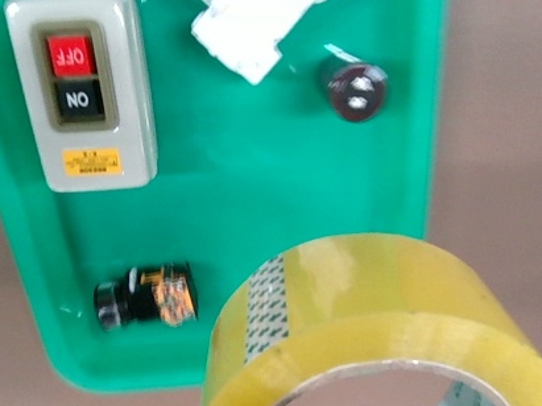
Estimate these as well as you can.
1. If the gripper always grabs whichever remaining object is closest to the camera, would it grab the black button at (81, 99) earlier than the tape at (347, 306)?
A: yes
B: no
B
2. To push the tape at (347, 306) away from the black button at (81, 99), which side of the tape at (347, 306) does my hand go on, right or left, from the camera's view?
A: right
B: left
B
3. Suppose the tape at (347, 306) is rotated so it points at the black button at (81, 99). Does it then point left or right in the camera's view?
A: left
B: right
A
4. If the switch box at (77, 42) were tagged 'small' and the black button at (81, 99) tagged 'large', would the tags be wrong?
A: yes
B: no
A
